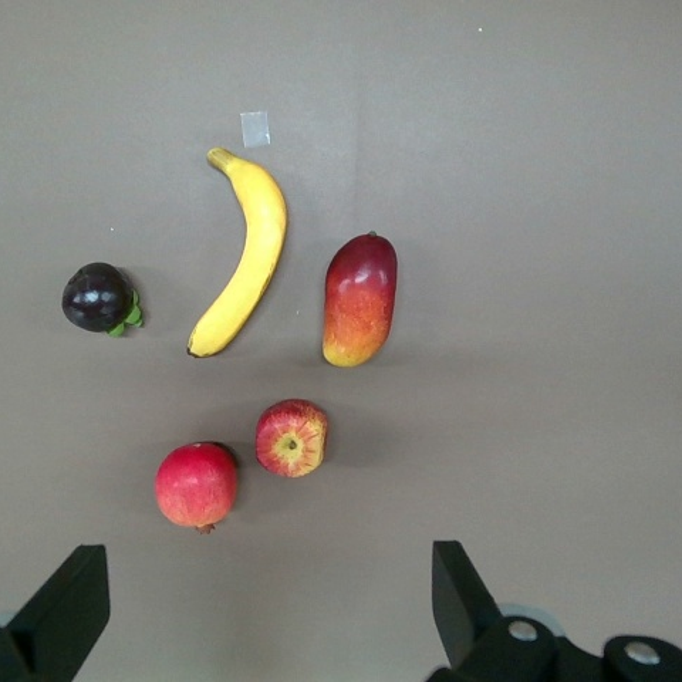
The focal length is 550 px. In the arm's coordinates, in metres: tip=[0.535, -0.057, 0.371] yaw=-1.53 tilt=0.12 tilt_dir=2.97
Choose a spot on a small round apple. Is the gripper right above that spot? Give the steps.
Small round apple: at (293, 426)
Going straight down, the gripper lands at: (307, 330)
Error right in the image ≈ -0.013 m
Error up in the image ≈ -0.078 m
Image right, in the arm's axes = (cos(yaw), sin(yaw)) = (cos(-1.53), sin(-1.53)) = (0.041, -0.999)
Image up, in the arm's axes = (-sin(yaw), cos(yaw)) = (0.999, 0.041)
Move = error right × image right + error up × image up = -0.013 × (0.041, -0.999) + (-0.078) × (0.999, 0.041) = (-0.078, 0.010) m
New position = tip + move = (0.535, -0.057) + (-0.078, 0.010) = (0.457, -0.047) m
Length of the move = √((-0.078)² + 0.010²) = 0.079 m
Lined up (within 0.02 m)? 0.079 ≥ 0.02, so no
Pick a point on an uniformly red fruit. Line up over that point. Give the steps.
Uniformly red fruit: at (198, 475)
Going straight down, the gripper lands at: (307, 330)
Error right in the image ≈ -0.101 m
Error up in the image ≈ -0.121 m
Image right, in the arm's axes = (cos(yaw), sin(yaw)) = (cos(-1.53), sin(-1.53)) = (0.041, -0.999)
Image up, in the arm's axes = (-sin(yaw), cos(yaw)) = (0.999, 0.041)
Move = error right × image right + error up × image up = -0.101 × (0.041, -0.999) + (-0.121) × (0.999, 0.041) = (-0.125, 0.096) m
New position = tip + move = (0.535, -0.057) + (-0.125, 0.096) = (0.410, 0.039) m
Length of the move = √((-0.125)² + 0.096²) = 0.158 m
Lined up to begin with (within 0.02 m)? 0.158 ≥ 0.02, so no
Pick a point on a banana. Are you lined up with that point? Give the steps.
Banana: at (262, 199)
Going straight down, the gripper lands at: (307, 330)
Error right in the image ≈ -0.037 m
Error up in the image ≈ 0.123 m
Image right, in the arm's axes = (cos(yaw), sin(yaw)) = (cos(-1.53), sin(-1.53)) = (0.041, -0.999)
Image up, in the arm's axes = (-sin(yaw), cos(yaw)) = (0.999, 0.041)
Move = error right × image right + error up × image up = -0.037 × (0.041, -0.999) + 0.123 × (0.999, 0.041) = (0.121, 0.042) m
New position = tip + move = (0.535, -0.057) + (0.121, 0.042) = (0.656, -0.015) m
Length of the move = √(0.121² + 0.042²) = 0.128 m
Lined up (within 0.02 m)? 0.128 ≥ 0.02, so no
